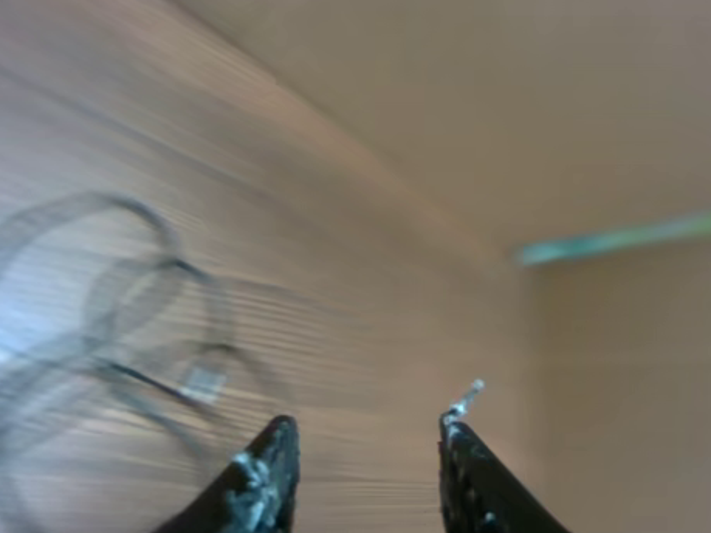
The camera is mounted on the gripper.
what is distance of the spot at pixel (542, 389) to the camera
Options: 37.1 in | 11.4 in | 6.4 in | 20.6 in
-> 37.1 in
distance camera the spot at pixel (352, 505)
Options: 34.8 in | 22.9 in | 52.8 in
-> 22.9 in
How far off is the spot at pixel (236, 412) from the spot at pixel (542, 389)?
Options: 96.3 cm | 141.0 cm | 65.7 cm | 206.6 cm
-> 65.7 cm
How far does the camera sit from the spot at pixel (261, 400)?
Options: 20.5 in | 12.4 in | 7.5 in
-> 20.5 in
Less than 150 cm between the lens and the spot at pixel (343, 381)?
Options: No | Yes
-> Yes
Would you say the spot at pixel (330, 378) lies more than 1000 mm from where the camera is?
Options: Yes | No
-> No
